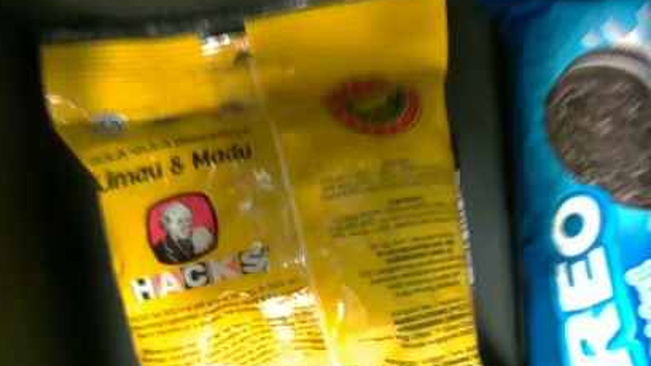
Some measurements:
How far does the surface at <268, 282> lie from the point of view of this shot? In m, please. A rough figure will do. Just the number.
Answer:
0.13
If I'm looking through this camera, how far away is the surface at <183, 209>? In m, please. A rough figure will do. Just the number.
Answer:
0.13
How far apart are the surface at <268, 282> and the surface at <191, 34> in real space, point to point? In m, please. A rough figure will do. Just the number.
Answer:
0.07
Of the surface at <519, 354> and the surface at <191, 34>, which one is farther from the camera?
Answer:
surface at <519, 354>
